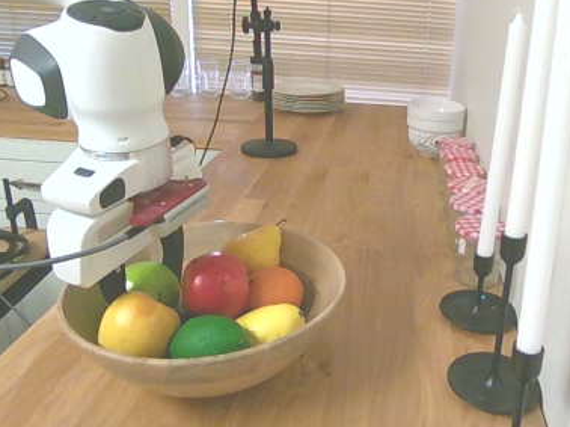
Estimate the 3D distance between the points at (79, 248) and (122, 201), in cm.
6.0
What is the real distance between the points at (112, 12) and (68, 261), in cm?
23.6
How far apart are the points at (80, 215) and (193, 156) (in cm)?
16.4
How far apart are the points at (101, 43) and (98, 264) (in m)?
0.22
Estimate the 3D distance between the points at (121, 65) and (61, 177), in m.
0.12
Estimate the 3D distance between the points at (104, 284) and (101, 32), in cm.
26.2
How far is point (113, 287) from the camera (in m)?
0.62
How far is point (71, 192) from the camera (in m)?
0.54
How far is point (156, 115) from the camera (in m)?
0.59
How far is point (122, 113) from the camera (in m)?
0.56
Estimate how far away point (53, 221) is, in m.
0.56
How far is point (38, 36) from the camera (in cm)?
57.6
